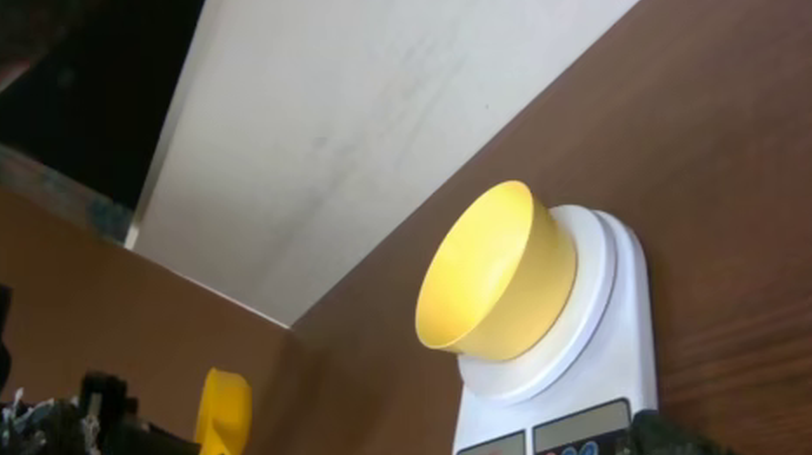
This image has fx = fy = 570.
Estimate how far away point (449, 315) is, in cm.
39.7
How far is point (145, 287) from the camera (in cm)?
110.6
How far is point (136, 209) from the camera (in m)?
1.035
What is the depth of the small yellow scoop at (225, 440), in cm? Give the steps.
True span ≈ 3.4 cm
Edge pixels: (194, 436), (246, 443)
Span in the image = √((246 − 194)² + (443 − 436)²) = 52 px
Distance from the camera = focal length × true span / span in the image = 570 × 3.4 / 52 = 37.3 cm
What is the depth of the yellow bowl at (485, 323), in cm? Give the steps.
True span ≈ 10.1 cm
Edge pixels: (451, 352), (546, 209)
Span in the image = √((546 − 451)² + (352 − 209)²) = 172 px
Distance from the camera = focal length × true span / span in the image = 570 × 10.1 / 172 = 33.5 cm
